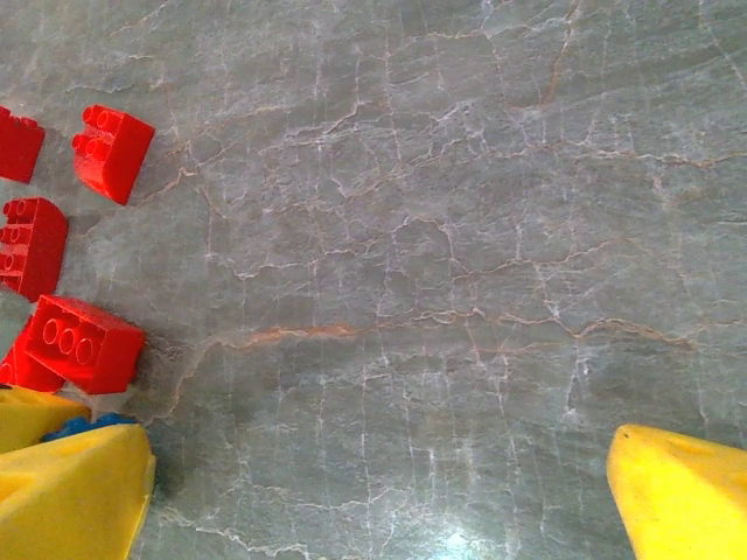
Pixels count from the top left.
**With the camera turning rightward, would whatever is at the centre of the current view leave the shot later or earlier than the blue lego located at <78, 422>?
(A) earlier (B) later**
(B) later

**The red lego located at <112, 145> would fall on which page of a book spread, left or right, if the image is printed mirrored?
(A) left (B) right**
(B) right

